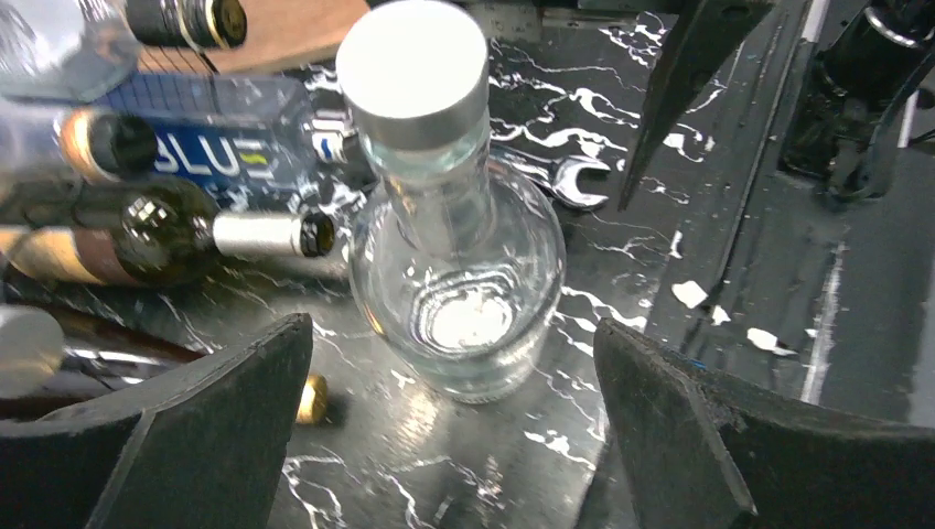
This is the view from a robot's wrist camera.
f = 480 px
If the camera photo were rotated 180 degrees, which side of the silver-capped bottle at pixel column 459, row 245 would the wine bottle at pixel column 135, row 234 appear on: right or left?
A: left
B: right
B
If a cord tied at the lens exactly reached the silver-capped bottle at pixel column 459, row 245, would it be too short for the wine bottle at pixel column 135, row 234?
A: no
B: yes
B
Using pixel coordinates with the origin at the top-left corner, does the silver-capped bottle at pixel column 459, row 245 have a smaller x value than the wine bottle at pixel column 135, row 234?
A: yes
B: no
B
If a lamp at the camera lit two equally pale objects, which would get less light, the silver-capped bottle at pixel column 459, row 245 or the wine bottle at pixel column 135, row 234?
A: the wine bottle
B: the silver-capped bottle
A
